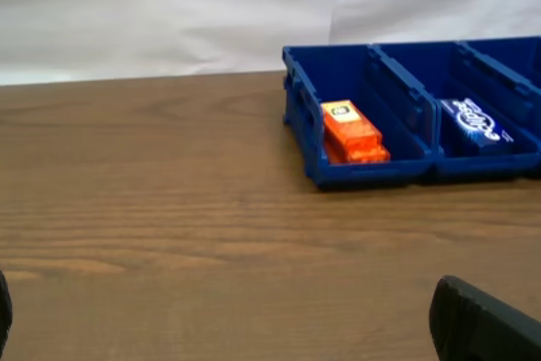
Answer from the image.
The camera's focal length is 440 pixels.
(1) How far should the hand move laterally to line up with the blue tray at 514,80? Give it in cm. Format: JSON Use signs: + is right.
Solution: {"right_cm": 26}
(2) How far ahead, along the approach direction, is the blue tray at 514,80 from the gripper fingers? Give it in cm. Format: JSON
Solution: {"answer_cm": 32}
